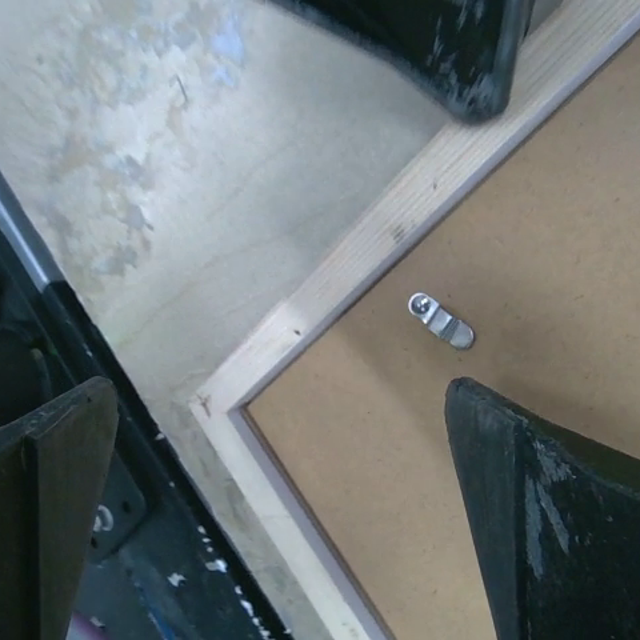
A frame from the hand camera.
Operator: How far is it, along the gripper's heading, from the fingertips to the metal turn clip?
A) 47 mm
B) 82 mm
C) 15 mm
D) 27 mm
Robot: D)
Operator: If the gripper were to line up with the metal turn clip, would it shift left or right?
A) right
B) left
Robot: A)
